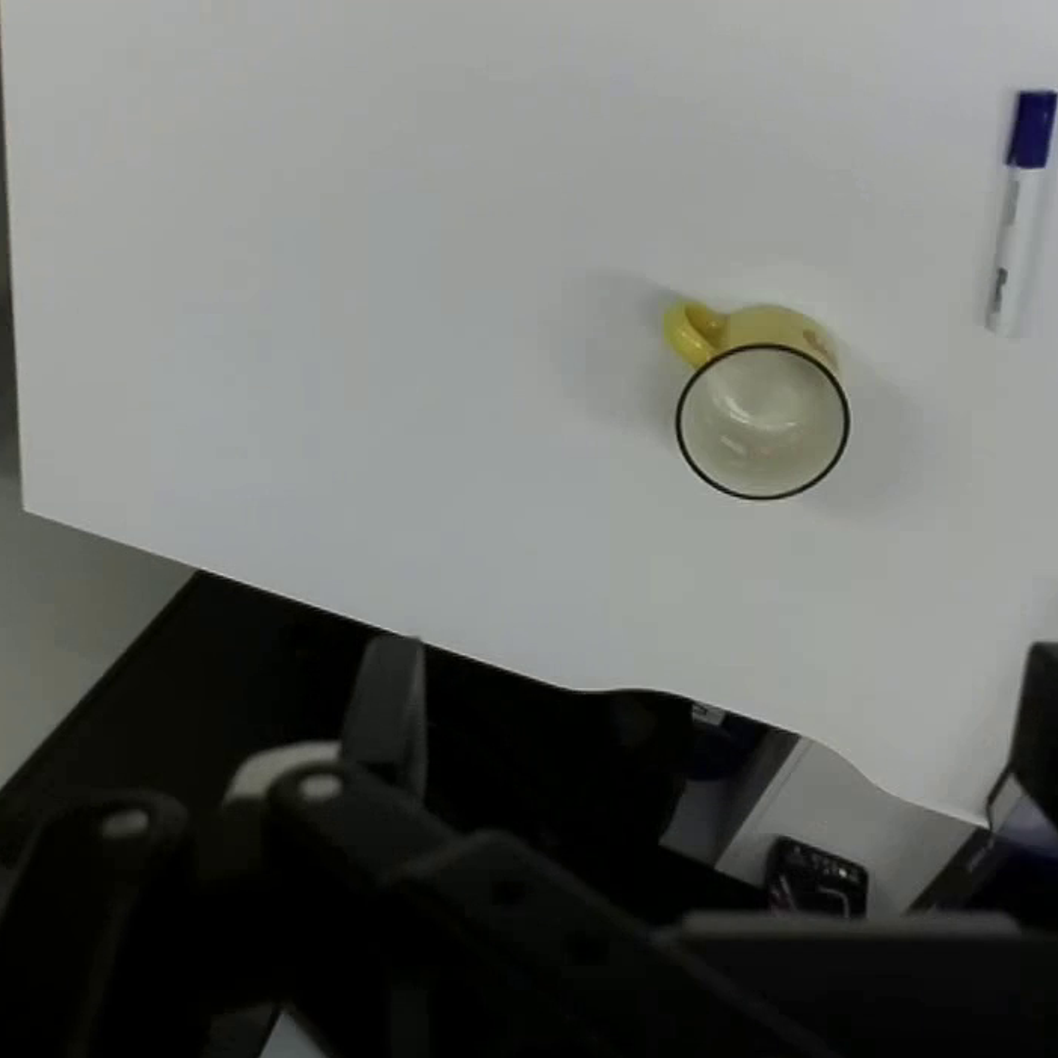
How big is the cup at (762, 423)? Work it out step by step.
True size ≈ 11.4 cm
Endpoints: (749, 307), (771, 499)
Size in pixels = √((771 - 749)² + (499 - 307)²) = 193 px
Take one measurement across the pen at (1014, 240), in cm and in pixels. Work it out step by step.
True size ≈ 13.3 cm
Endpoints: (1001, 335), (1037, 90)
Size in pixels = √((1037 - 1001)² + (335 - 90)²) = 248 px
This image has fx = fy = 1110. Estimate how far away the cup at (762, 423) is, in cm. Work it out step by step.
Distance = focal length × true size / size in pixels = 1110 × 11.4 / 193 = 65.6 cm
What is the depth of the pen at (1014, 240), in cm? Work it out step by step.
Distance = focal length × true size / size in pixels = 1110 × 13.3 / 248 = 59.5 cm
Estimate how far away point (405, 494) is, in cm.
80.9
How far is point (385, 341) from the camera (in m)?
0.750
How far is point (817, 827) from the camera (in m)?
1.110
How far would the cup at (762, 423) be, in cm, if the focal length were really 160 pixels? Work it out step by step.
Distance = focal length × true size / size in pixels = 160 × 11.4 / 193 = 9.5 cm
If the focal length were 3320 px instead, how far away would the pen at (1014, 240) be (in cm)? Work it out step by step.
Distance = focal length × true size / size in pixels = 3320 × 13.3 / 248 = 178.0 cm
